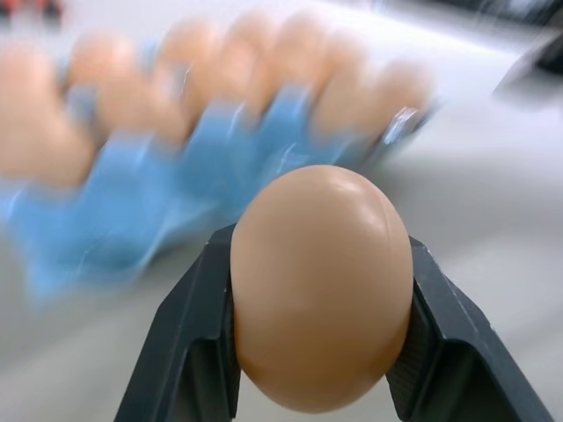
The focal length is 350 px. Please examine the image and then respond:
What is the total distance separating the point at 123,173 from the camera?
146mm

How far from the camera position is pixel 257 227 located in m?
0.068

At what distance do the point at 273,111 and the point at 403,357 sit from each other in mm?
154

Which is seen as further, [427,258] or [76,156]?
[76,156]

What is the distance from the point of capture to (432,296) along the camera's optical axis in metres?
0.063

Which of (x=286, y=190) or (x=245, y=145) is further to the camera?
(x=245, y=145)

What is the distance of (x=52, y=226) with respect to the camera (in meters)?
0.130

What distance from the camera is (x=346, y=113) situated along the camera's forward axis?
0.652 feet

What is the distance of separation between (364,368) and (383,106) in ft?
0.571

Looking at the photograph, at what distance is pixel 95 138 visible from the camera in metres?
0.152

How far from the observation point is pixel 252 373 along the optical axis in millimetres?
66

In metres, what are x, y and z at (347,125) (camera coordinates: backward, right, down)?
(-0.195, 0.037, -0.048)

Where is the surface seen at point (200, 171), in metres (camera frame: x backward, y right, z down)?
(-0.165, -0.038, -0.019)

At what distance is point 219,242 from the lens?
7.7 centimetres

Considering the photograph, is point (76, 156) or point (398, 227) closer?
point (398, 227)

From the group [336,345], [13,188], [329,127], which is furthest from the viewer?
[329,127]

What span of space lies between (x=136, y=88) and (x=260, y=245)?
0.143 m

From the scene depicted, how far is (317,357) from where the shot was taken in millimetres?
62

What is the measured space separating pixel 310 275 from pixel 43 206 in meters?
0.120

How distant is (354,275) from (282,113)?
5.87 inches

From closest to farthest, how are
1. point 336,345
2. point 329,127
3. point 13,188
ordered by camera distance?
point 336,345 < point 13,188 < point 329,127

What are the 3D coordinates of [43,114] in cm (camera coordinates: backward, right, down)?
(-14.8, -10.2, -4.2)

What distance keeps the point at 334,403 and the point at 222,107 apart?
0.152 meters
